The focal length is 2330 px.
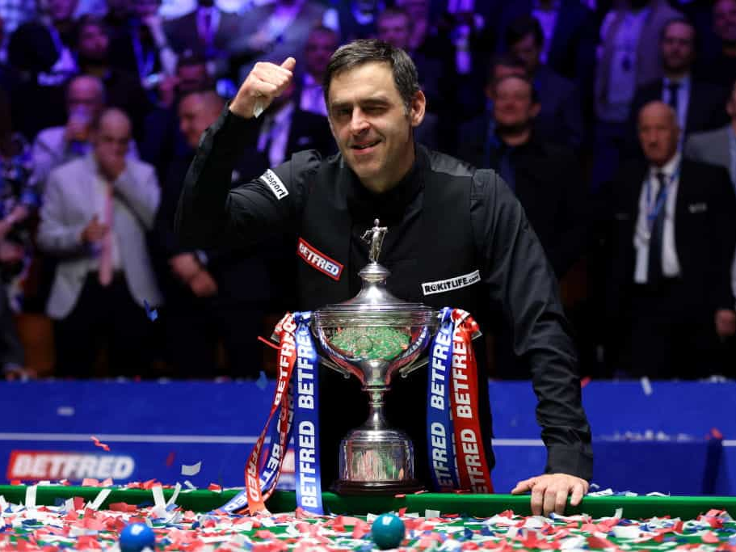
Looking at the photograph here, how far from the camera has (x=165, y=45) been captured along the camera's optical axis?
16434 millimetres

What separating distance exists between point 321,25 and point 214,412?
5359 mm

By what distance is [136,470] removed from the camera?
9.99 metres

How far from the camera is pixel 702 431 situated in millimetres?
9388

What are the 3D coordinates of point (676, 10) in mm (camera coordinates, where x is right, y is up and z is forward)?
(1885, 1619, 14197)

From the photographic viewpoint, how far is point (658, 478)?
859 centimetres

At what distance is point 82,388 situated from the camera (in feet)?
34.6

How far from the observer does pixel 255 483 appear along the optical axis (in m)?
5.39

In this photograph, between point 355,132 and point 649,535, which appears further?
point 355,132

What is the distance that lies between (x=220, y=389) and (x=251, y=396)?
169 mm

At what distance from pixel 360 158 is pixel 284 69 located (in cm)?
36

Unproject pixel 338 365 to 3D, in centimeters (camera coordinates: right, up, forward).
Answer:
(-7, -22, 560)

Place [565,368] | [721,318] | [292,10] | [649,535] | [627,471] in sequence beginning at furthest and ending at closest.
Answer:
1. [292,10]
2. [721,318]
3. [627,471]
4. [565,368]
5. [649,535]

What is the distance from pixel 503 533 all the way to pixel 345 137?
132cm

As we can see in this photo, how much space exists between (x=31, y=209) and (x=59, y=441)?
5.45 meters

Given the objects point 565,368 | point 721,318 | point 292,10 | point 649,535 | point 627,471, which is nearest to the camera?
point 649,535

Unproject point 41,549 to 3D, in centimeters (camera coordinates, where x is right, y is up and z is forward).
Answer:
(-61, -51, 434)

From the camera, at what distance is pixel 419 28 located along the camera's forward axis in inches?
574

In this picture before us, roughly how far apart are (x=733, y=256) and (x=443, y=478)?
773 centimetres

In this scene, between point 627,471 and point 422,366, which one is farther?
point 627,471

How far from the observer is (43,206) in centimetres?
1535

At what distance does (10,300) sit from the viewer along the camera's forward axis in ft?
51.4

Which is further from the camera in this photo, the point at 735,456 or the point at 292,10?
the point at 292,10
